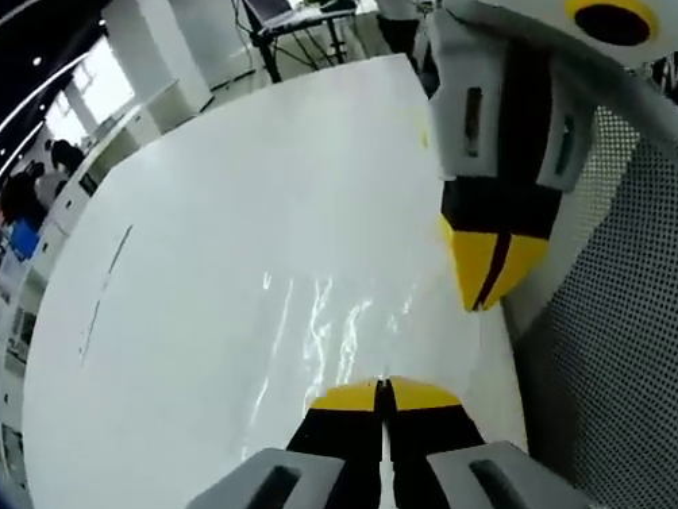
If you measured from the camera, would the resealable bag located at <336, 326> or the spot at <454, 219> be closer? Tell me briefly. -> The spot at <454, 219>, it seems.
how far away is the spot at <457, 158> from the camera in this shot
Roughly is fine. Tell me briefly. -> Close to 4 inches.
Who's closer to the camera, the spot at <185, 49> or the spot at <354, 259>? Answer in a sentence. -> It's the spot at <354, 259>.
